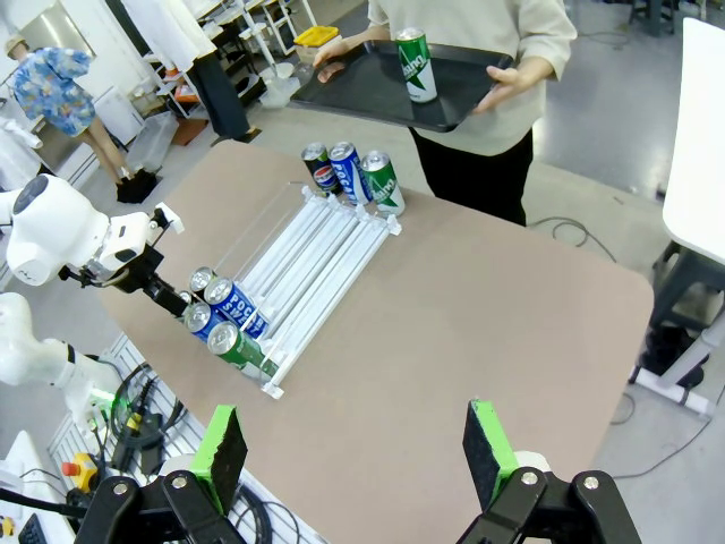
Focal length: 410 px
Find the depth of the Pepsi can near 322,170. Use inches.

Approximately 30.8 in.

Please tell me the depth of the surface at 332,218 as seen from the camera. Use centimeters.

Roughly 81.4 cm.

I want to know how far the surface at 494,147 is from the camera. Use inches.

33.8 in or so.

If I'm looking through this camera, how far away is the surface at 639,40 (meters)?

Estimated at 2.240 m.

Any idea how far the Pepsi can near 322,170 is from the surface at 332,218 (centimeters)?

Close to 9.7 cm.

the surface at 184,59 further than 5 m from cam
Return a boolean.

False

